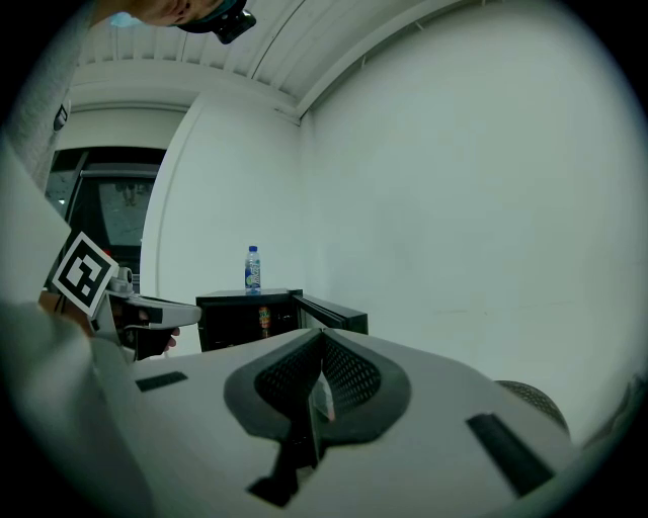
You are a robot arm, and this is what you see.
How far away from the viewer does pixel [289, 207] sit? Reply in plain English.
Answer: 1097 mm or so.
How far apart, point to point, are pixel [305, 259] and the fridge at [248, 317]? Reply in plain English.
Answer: I get 567 mm.
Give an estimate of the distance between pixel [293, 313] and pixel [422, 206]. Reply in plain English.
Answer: That's roughly 671 mm.
